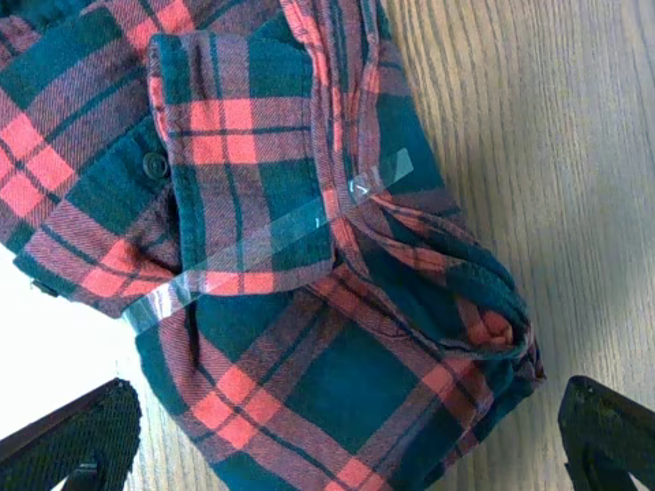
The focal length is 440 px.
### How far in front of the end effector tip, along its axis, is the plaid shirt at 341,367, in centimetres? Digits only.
8.9

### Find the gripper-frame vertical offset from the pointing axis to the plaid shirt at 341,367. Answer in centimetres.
down 6.9

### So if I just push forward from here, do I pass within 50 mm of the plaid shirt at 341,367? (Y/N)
N

